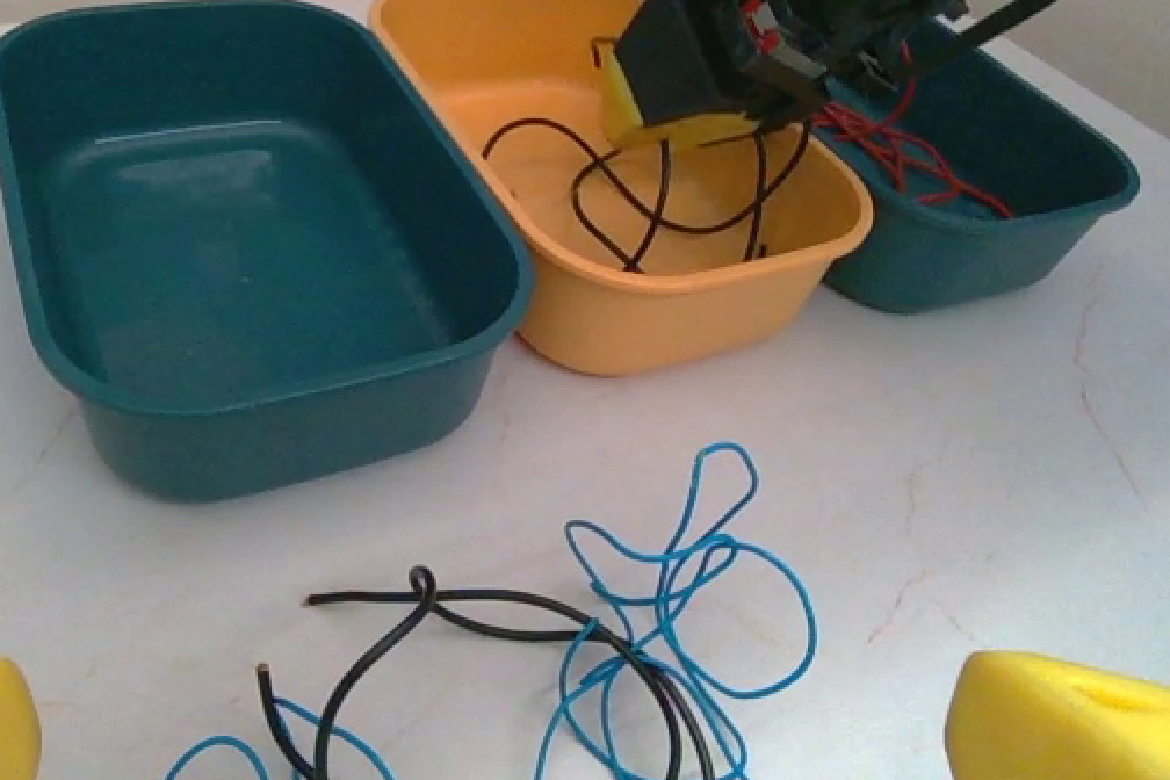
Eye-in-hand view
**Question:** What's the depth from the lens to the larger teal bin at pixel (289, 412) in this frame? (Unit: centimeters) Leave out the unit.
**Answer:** 27.0

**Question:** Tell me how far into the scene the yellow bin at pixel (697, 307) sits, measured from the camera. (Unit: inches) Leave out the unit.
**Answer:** 13.5

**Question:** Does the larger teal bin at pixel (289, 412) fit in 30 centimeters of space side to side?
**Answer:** yes

